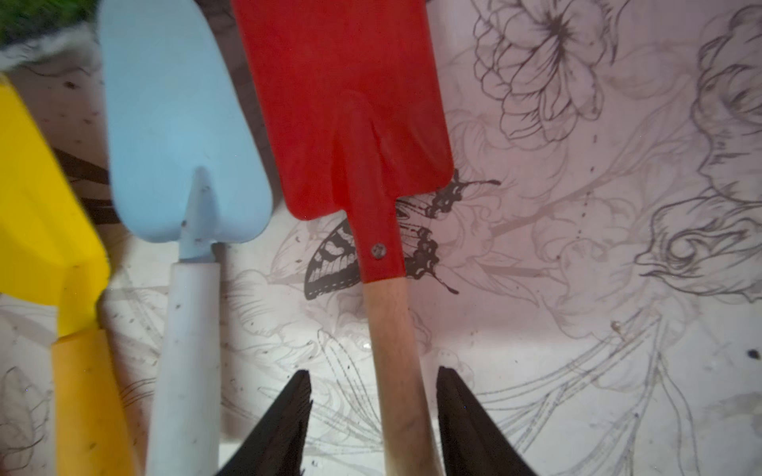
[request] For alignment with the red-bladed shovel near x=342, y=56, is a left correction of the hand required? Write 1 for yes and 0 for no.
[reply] 1
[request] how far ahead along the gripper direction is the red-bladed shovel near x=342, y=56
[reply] 51 millimetres.
